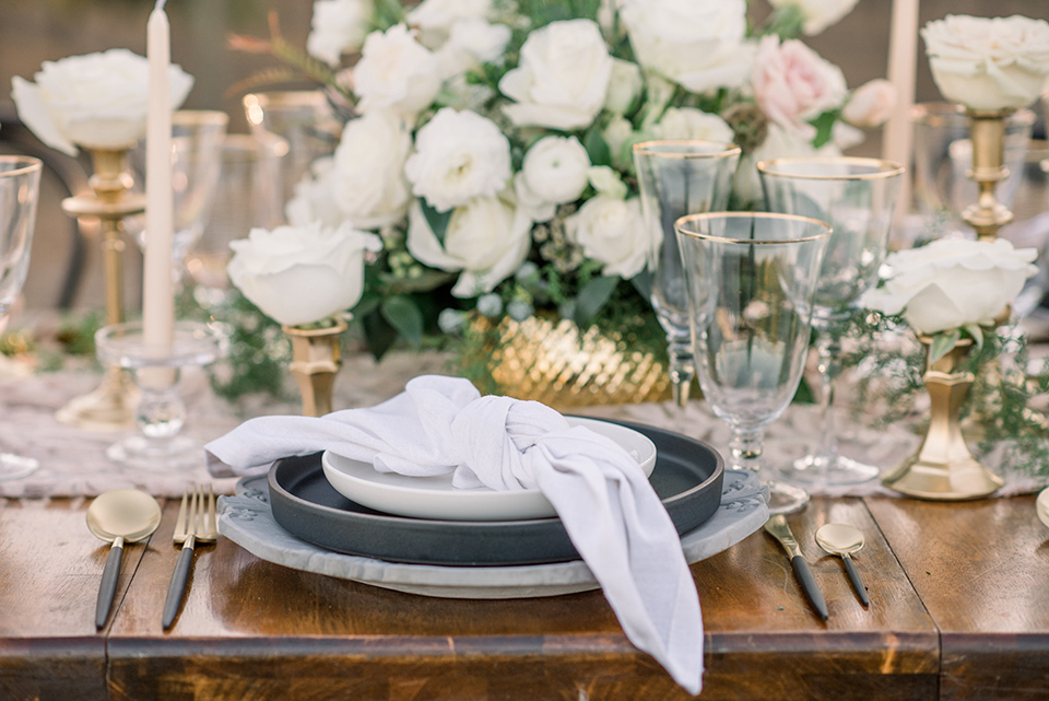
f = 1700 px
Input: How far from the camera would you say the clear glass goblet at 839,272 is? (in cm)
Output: 115.8 cm
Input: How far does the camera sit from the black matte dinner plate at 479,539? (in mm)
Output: 907 mm
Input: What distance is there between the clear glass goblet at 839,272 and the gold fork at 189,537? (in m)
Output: 0.468 m
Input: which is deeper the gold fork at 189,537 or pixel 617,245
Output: Pixel 617,245
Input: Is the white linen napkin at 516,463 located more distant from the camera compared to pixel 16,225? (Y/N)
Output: N
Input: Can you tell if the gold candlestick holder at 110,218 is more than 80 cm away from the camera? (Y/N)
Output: Y
